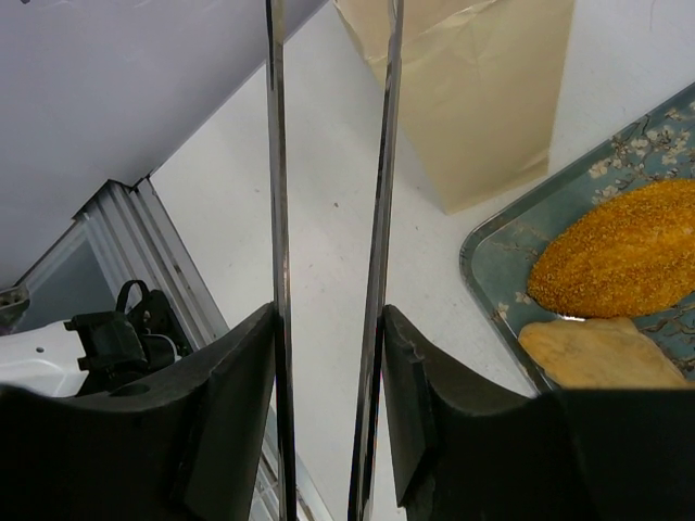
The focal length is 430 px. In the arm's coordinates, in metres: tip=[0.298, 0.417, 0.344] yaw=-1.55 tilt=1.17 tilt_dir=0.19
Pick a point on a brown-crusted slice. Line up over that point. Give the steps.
Brown-crusted slice: at (623, 261)
Spot straight below the gripper: (457, 354)
Offset right in the image ≈ 0.145 m
Offset up in the image ≈ 0.069 m
Image right, in the arm's axes = (cos(yaw), sin(yaw)) = (cos(-1.55), sin(-1.55)) = (0.021, -1.000)
Image up, in the arm's axes = (-sin(yaw), cos(yaw)) = (1.000, 0.021)
Move = offset right × image right + offset up × image up = 0.145 × (0.021, -1.000) + 0.069 × (1.000, 0.021) = (0.072, -0.144) m
Goal = tip + move = (0.298, 0.417) + (0.072, -0.144) = (0.370, 0.273) m
Distance to move = √(0.072² + (-0.144)²) = 0.161 m
Lined up before the move (within 0.02 m)? 0.161 ≥ 0.02, so no
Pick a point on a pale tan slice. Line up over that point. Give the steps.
Pale tan slice: at (597, 353)
Spot straight below the gripper: (457, 354)
Offset right in the image ≈ 0.119 m
Offset up in the image ≈ -0.003 m
Image right, in the arm's axes = (cos(yaw), sin(yaw)) = (cos(-1.55), sin(-1.55)) = (0.021, -1.000)
Image up, in the arm's axes = (-sin(yaw), cos(yaw)) = (1.000, 0.021)
Move = offset right × image right + offset up × image up = 0.119 × (0.021, -1.000) + (-0.003) × (1.000, 0.021) = (-0.001, -0.119) m
Goal = tip + move = (0.298, 0.417) + (-0.001, -0.119) = (0.297, 0.298) m
Distance to move = √((-0.001)² + (-0.119)²) = 0.119 m
Lined up before the move (within 0.02 m)? 0.119 ≥ 0.02, so no
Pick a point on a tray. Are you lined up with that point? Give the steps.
Tray: at (653, 149)
Spot straight below the gripper: (457, 354)
Offset right in the image ≈ 0.196 m
Offset up in the image ≈ 0.188 m
Image right, in the arm's axes = (cos(yaw), sin(yaw)) = (cos(-1.55), sin(-1.55)) = (0.021, -1.000)
Image up, in the arm's axes = (-sin(yaw), cos(yaw)) = (1.000, 0.021)
Move = offset right × image right + offset up × image up = 0.196 × (0.021, -1.000) + 0.188 × (1.000, 0.021) = (0.192, -0.192) m
Goal = tip + move = (0.298, 0.417) + (0.192, -0.192) = (0.490, 0.225) m
Distance to move = √(0.192² + (-0.192)²) = 0.272 m
Lined up (within 0.02 m)? 0.272 ≥ 0.02, so no
